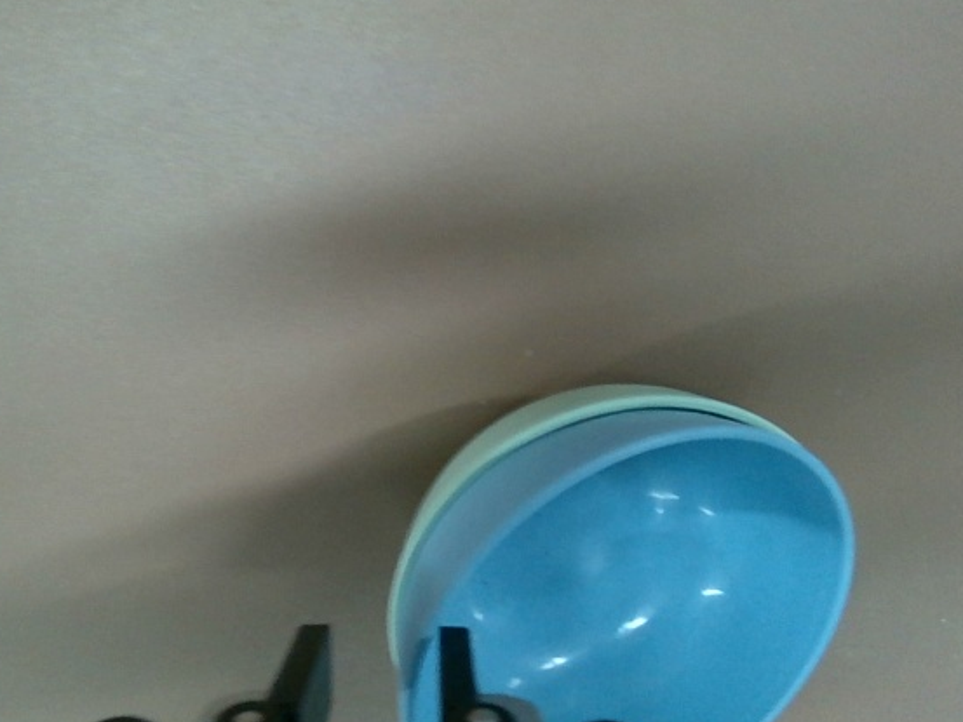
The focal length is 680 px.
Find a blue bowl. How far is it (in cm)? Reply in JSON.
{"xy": [646, 566], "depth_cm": 22.7}
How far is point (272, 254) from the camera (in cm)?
20.2
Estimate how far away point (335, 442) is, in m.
0.225
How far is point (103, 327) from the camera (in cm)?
20.5
